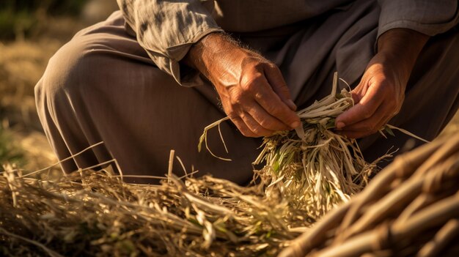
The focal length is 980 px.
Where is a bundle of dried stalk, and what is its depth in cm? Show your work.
Pixel: (313, 159)
Opposite edges: (266, 191), (389, 125)
Size in pixels = √((389 − 266)² + (191 − 125)²) = 140 px
Physical size ≈ 21.0 cm
Depth = focal length × physical size / size in pixels = 980 × 21.0 / 140 = 147.0 cm
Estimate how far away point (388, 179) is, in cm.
112.2
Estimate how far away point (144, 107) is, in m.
1.66
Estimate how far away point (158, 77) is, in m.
1.66
